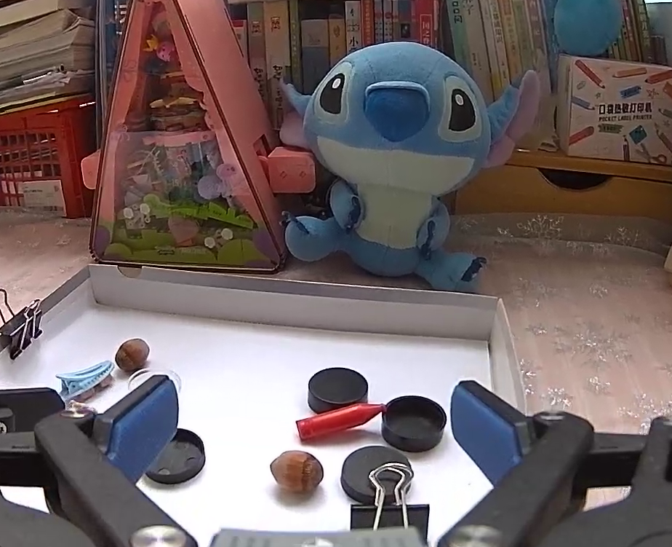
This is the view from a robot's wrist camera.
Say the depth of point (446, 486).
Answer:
Approx. 9.4 in
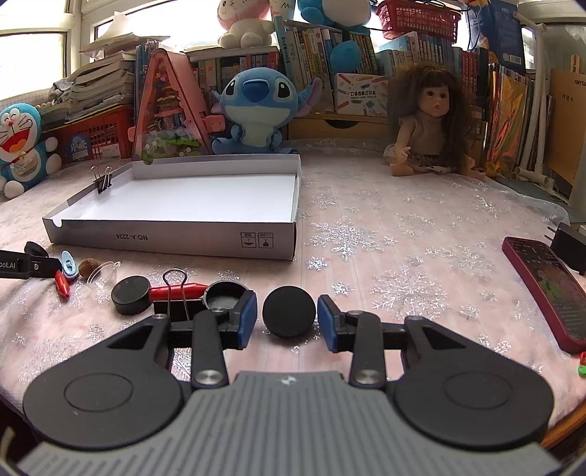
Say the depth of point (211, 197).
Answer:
Approx. 13.5 in
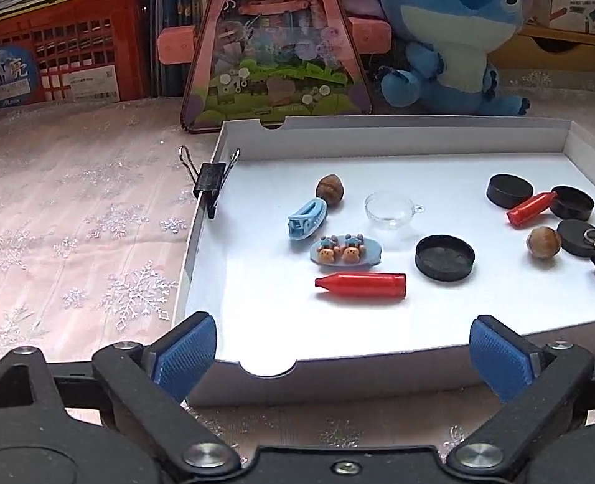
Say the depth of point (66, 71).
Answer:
Approx. 18.2 in
